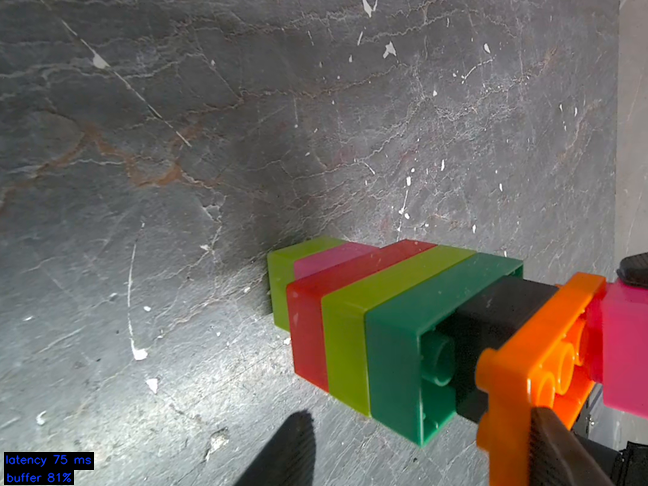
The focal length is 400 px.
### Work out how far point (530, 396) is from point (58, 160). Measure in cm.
14.9 centimetres

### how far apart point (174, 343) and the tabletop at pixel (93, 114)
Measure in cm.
8.0 centimetres

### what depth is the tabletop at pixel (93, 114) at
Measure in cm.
14.9 centimetres

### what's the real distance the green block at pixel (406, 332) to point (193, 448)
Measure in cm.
11.8 centimetres

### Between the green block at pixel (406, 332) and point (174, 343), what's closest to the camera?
the green block at pixel (406, 332)

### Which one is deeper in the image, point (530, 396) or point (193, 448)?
point (193, 448)

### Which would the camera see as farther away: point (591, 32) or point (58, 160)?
point (591, 32)

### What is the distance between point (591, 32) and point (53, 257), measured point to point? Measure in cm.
54.6 centimetres

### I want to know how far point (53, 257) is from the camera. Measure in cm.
14.9 centimetres

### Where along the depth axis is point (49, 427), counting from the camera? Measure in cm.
15.5 centimetres

